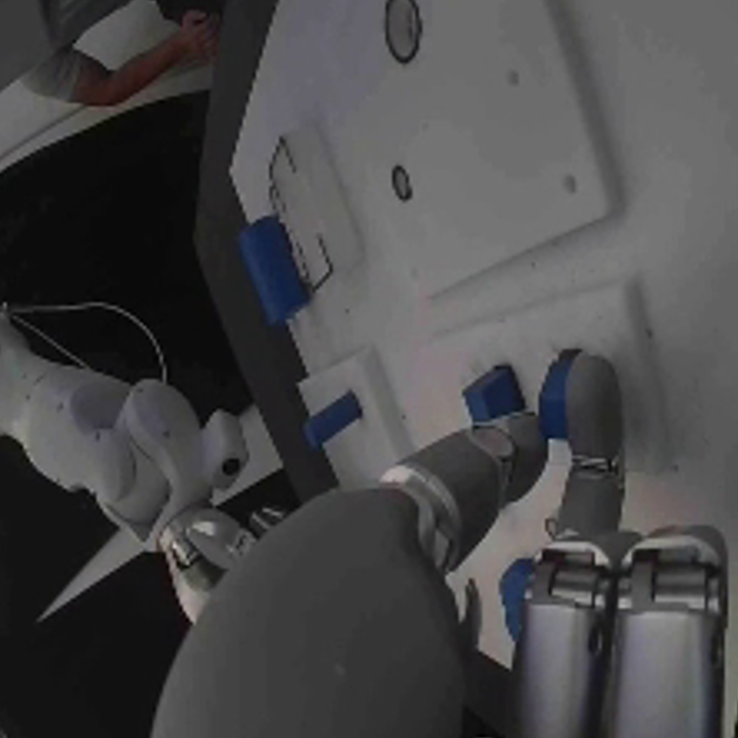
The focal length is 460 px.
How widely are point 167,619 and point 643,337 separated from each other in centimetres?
160.9

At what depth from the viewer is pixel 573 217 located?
0.387 ft

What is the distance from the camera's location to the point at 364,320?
0.280 metres

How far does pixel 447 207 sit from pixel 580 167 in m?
0.060

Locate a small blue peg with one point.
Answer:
[560, 400]

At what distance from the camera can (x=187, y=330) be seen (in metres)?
1.488

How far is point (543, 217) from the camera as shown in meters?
0.128

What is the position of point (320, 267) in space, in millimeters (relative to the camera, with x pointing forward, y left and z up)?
(254, 27, 45)

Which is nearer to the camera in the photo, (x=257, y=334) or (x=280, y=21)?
(x=280, y=21)

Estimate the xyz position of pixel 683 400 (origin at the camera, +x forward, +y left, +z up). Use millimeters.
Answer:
(110, -90, -4)

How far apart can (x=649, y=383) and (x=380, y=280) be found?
15.5cm

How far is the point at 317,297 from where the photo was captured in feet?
1.086

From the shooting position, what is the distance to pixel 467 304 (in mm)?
188

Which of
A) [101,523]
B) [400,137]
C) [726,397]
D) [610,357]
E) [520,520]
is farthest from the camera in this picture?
[101,523]

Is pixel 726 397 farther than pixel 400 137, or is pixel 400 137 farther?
pixel 400 137

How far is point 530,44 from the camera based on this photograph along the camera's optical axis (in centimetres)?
11.1

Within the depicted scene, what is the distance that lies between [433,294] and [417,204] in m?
0.031

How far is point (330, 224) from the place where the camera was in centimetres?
24.2
